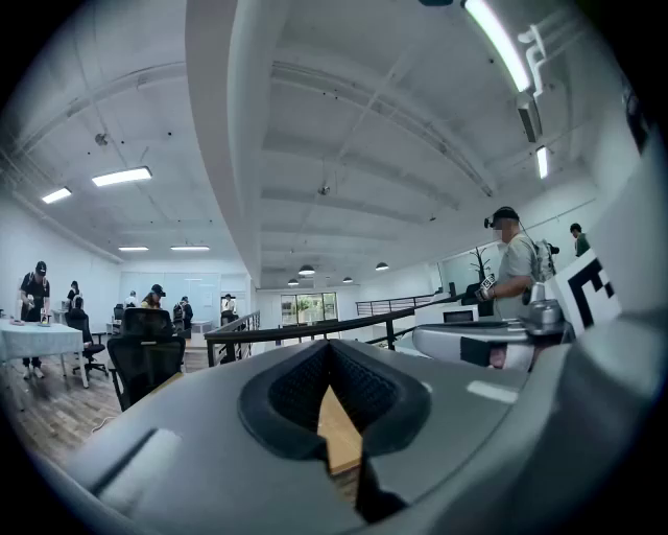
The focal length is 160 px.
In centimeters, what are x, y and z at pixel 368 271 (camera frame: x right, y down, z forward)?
(167.9, 23.6, 739.9)

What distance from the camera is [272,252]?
5.995 meters

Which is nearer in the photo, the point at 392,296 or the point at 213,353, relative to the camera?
the point at 213,353

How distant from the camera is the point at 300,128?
198.0cm

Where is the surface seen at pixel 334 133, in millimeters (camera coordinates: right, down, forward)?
(13, -2182, 2132)

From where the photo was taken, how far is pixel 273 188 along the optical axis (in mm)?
3282

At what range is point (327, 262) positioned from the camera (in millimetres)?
7660

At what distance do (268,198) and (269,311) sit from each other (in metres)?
4.849

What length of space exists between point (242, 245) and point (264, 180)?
1.575 meters

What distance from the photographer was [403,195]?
12.900ft

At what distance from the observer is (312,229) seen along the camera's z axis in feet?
17.087

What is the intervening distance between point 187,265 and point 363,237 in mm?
6484

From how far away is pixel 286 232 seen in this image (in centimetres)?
497.4

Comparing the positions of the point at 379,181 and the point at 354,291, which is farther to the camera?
the point at 354,291

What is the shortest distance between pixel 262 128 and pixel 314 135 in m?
0.838

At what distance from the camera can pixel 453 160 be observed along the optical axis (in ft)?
7.744

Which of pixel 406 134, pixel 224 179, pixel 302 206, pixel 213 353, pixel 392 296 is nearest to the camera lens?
pixel 213 353
